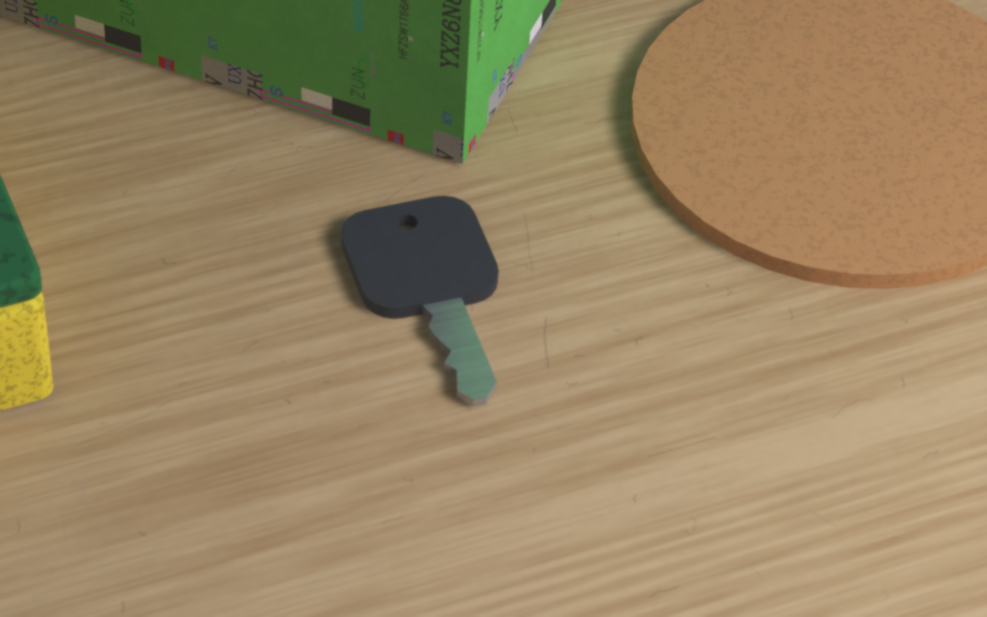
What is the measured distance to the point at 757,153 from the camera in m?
0.542

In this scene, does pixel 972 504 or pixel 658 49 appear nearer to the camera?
pixel 972 504

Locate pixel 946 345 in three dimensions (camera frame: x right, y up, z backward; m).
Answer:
(0.086, -0.007, -0.515)

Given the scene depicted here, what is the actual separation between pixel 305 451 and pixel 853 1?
166 millimetres

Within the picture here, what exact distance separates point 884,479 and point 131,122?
168 millimetres

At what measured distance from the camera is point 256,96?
551 mm

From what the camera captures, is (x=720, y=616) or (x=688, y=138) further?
(x=688, y=138)

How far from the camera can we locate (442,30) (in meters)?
0.518

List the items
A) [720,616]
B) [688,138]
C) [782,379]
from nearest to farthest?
[720,616] → [782,379] → [688,138]

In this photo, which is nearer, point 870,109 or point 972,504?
point 972,504

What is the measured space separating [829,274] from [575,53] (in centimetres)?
8.0

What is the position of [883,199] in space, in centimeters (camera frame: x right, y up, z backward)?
(7.7, 2.2, -53.5)

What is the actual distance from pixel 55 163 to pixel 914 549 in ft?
0.608

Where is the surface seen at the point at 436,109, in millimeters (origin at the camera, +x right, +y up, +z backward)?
(-11, 39, -533)

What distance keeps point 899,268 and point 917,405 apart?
3.2cm

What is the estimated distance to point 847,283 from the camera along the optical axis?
1.715 feet

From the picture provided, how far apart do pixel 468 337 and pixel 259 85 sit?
0.078 m

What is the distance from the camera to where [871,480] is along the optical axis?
49.1cm

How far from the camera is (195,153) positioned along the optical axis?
1.774 feet

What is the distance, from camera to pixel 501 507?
48.3cm

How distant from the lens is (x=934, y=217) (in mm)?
532

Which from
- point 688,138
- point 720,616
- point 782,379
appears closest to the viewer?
point 720,616

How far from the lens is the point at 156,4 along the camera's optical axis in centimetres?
54.4
